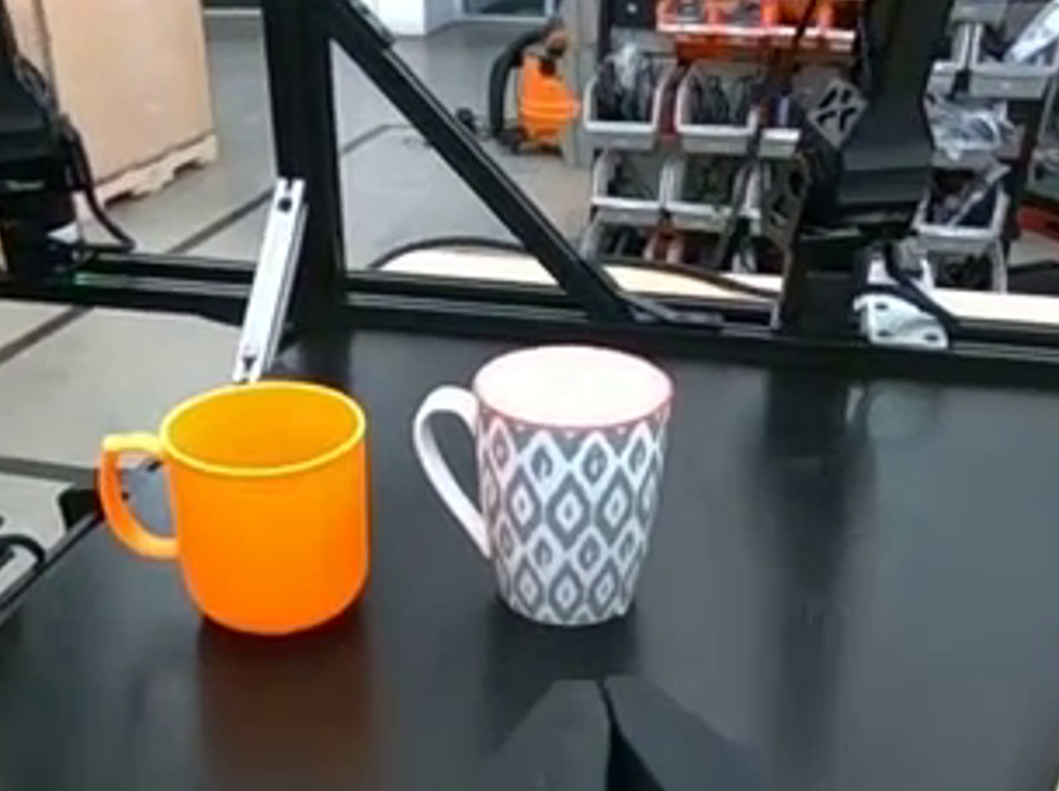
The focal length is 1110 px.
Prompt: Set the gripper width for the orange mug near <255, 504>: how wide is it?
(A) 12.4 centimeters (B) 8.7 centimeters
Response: A

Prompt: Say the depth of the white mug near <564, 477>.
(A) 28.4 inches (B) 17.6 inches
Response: B

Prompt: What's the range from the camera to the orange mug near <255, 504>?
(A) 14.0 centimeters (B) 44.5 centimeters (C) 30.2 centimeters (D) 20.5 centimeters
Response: B

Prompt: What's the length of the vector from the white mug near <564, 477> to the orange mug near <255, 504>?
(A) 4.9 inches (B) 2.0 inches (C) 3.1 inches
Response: A

